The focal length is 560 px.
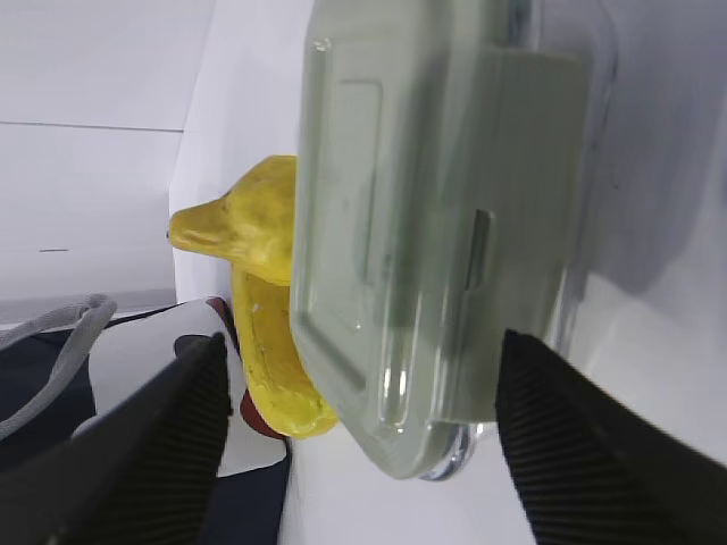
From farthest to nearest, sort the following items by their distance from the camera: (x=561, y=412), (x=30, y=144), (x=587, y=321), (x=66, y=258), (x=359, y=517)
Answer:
(x=66, y=258) > (x=30, y=144) > (x=359, y=517) > (x=587, y=321) > (x=561, y=412)

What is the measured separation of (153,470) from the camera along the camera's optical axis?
82 mm

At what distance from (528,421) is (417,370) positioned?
36 mm

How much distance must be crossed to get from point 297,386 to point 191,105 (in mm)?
503

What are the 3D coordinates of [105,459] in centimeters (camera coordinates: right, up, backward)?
(-3.4, -2.7, -7.3)

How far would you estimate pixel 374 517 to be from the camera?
0.29m

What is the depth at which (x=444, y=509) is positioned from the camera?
0.764ft

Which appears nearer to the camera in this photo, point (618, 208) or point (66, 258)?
point (618, 208)

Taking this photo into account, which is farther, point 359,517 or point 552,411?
point 359,517

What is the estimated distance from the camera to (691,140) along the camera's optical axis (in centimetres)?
13.5

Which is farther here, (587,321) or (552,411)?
(587,321)

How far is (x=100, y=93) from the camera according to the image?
2.176 ft

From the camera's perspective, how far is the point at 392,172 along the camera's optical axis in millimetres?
133

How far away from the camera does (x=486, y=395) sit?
129 mm

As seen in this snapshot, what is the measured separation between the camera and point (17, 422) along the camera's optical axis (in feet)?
1.15

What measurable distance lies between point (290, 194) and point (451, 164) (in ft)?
0.52

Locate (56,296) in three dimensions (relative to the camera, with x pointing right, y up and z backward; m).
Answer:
(-0.638, -0.093, -1.158)

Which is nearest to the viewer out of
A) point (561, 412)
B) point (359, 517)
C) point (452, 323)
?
point (561, 412)

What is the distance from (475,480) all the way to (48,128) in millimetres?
691

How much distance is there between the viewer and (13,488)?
0.217ft

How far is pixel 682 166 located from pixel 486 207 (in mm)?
56

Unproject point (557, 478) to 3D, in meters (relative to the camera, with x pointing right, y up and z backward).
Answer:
(0.031, -0.037, -0.090)
